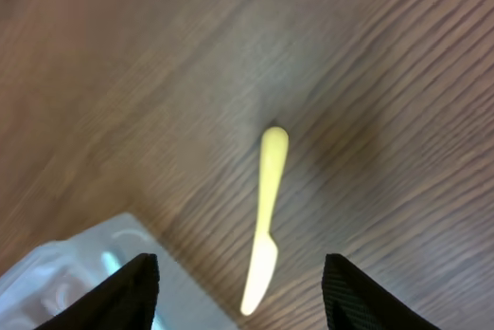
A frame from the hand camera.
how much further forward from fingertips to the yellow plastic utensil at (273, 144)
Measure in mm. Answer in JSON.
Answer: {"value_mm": 169}
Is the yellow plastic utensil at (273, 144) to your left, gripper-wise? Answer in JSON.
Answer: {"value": false}
